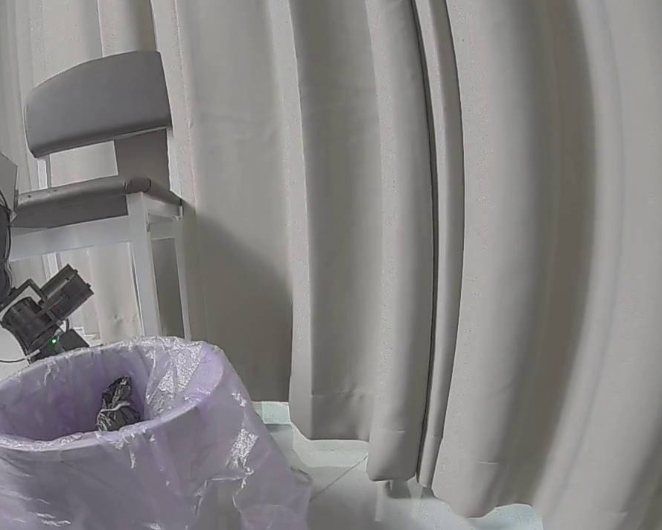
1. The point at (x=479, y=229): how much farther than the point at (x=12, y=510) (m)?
0.226
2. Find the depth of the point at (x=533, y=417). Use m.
0.416
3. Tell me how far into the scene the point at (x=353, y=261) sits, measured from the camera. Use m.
0.547
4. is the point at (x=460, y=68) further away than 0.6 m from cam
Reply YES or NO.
NO
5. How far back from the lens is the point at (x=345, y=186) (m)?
0.539
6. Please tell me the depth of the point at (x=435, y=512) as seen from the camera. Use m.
0.452
